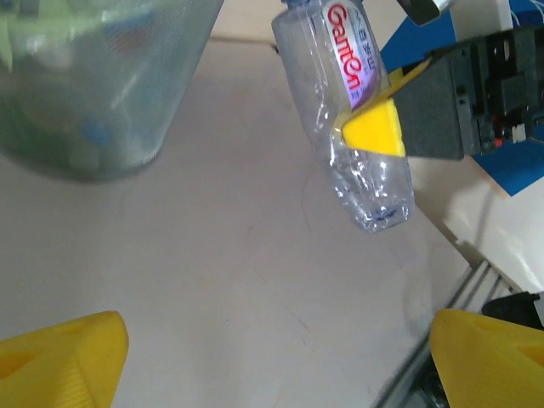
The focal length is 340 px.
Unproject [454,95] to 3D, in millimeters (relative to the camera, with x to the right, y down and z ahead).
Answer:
(97, -58, 177)

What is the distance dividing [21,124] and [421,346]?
568 mm

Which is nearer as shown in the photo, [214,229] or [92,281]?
[92,281]

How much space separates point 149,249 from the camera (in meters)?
0.38

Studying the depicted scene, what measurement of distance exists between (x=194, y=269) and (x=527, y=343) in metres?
0.35

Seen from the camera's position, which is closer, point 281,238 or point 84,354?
point 84,354

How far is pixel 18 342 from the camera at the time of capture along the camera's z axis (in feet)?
0.24

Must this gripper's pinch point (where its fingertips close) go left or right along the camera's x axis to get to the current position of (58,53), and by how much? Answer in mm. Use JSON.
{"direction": "left", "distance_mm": 161}

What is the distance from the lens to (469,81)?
0.599ft

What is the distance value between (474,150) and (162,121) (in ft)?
1.09

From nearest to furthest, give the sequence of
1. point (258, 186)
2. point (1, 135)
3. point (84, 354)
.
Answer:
point (84, 354)
point (1, 135)
point (258, 186)

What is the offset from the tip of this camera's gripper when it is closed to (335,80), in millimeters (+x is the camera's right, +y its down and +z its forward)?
(36, -109, 107)

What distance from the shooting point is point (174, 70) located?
0.34 metres

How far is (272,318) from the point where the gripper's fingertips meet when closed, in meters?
0.32

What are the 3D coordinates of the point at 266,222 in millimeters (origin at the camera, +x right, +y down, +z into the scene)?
(-9, 27, 482)

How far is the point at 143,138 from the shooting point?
0.40 metres

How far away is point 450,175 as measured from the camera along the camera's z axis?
0.73 meters

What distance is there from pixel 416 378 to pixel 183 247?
0.35 metres

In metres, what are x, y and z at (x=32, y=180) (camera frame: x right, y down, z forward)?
(-0.261, -0.025, 0.360)

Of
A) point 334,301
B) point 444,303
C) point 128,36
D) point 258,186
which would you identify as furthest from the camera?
point 444,303

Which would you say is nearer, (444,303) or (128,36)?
(128,36)

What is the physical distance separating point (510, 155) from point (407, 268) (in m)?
0.32

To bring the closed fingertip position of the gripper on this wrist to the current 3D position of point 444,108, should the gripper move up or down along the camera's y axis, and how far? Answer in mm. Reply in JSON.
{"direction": "up", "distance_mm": 86}

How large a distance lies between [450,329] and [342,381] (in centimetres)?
35.3

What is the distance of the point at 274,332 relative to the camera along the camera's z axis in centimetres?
38.6

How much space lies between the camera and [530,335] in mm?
73

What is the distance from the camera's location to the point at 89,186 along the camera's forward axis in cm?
38.7
